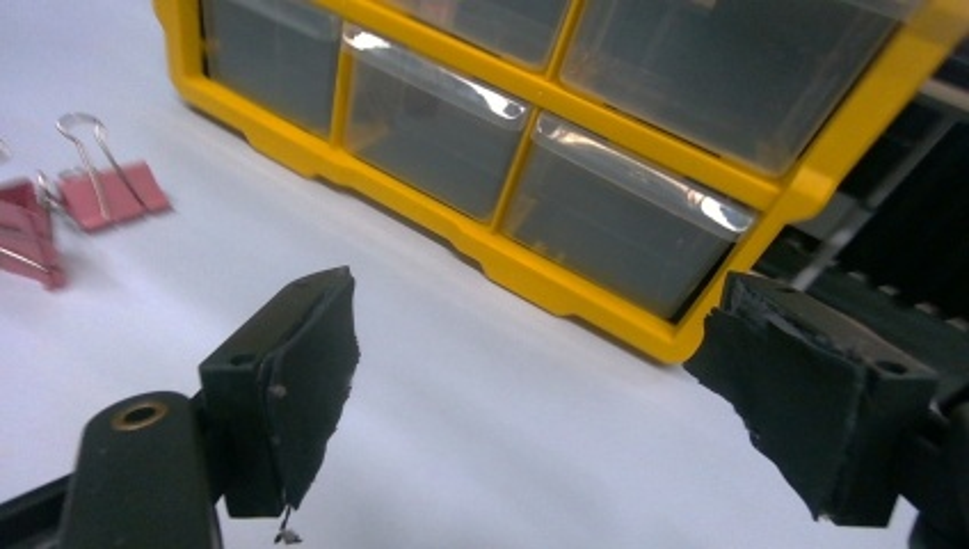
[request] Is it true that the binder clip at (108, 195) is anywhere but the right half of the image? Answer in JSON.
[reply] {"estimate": "yes"}
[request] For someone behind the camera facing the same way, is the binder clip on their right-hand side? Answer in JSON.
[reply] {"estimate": "no"}
